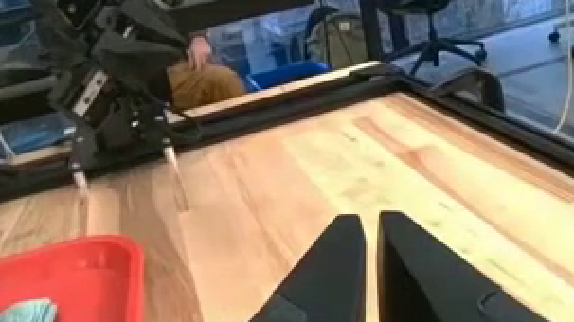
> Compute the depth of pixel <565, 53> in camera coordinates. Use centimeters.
~351.1 centimeters
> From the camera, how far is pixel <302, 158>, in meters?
~0.662 meters
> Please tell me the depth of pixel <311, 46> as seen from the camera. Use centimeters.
~322.3 centimeters
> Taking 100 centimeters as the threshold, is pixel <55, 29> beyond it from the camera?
no
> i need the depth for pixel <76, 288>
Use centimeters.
~49.8 centimeters
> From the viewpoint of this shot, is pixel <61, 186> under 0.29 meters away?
no
